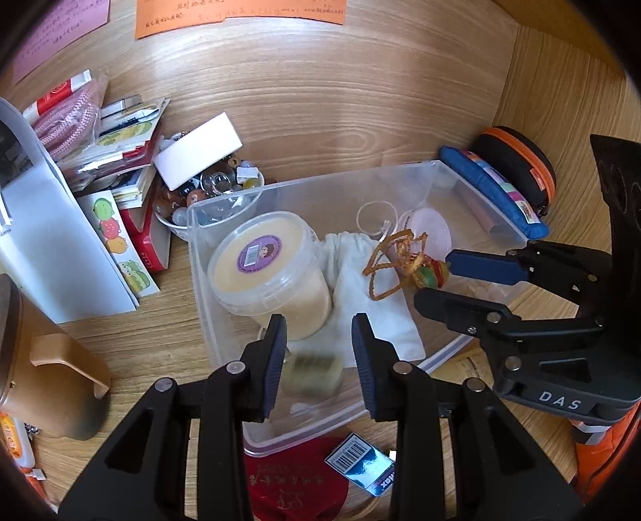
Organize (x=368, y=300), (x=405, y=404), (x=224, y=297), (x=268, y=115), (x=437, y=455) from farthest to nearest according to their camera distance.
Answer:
1. (x=268, y=115)
2. (x=368, y=300)
3. (x=224, y=297)
4. (x=405, y=404)
5. (x=437, y=455)

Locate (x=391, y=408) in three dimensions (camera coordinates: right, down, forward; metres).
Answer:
(0.022, 0.046, 0.064)

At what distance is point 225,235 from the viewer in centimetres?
19.0

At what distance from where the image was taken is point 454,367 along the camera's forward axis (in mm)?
146

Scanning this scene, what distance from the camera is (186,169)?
16.6 centimetres

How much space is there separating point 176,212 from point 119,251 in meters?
0.058

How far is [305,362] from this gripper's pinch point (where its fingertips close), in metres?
0.041

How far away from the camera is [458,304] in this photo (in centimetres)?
10.9

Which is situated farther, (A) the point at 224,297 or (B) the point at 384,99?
(B) the point at 384,99

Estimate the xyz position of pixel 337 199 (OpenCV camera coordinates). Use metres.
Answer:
(0.015, -0.053, 0.213)

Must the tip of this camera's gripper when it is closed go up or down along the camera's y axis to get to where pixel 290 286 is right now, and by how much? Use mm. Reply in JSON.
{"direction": "up", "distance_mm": 21}

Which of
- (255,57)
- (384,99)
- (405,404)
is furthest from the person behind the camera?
(384,99)

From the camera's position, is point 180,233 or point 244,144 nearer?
point 180,233

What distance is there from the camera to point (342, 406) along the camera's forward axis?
0.477 feet

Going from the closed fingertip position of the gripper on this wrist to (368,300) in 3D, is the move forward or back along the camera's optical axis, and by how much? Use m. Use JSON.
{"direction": "forward", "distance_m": 0.019}

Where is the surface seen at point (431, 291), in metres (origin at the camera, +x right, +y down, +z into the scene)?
(0.060, 0.017, 0.122)

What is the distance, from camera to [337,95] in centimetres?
23.2

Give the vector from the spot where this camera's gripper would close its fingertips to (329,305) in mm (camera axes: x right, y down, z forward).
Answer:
(6, -6, 23)

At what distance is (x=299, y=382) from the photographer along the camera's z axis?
0.155 metres

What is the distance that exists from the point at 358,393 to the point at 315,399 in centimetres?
3.0

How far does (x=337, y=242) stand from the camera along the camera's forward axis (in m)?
0.174

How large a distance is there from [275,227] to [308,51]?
0.197 metres

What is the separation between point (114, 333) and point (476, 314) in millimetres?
267

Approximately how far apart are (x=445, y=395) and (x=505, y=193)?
0.309 meters

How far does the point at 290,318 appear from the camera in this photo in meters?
0.136

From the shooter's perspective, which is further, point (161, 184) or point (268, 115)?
point (268, 115)

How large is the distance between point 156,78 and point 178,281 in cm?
20.1
